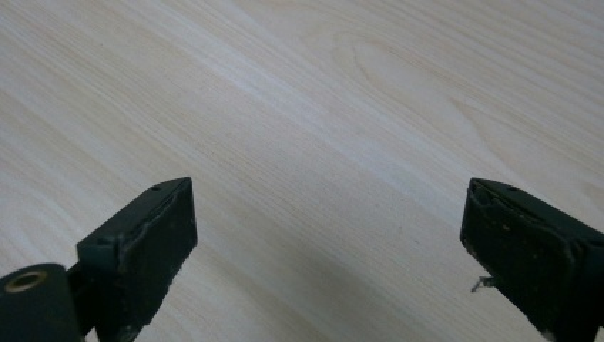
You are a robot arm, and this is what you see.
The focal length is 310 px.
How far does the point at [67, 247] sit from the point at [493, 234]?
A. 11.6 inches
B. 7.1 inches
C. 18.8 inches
B. 7.1 inches

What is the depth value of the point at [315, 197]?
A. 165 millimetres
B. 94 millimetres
A. 165 millimetres

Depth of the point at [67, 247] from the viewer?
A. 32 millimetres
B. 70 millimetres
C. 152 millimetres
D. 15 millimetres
C. 152 millimetres

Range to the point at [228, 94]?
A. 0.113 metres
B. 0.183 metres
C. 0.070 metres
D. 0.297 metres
B. 0.183 metres

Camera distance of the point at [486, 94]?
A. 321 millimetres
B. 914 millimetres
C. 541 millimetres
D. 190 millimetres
D. 190 millimetres

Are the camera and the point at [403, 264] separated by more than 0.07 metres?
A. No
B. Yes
B. Yes

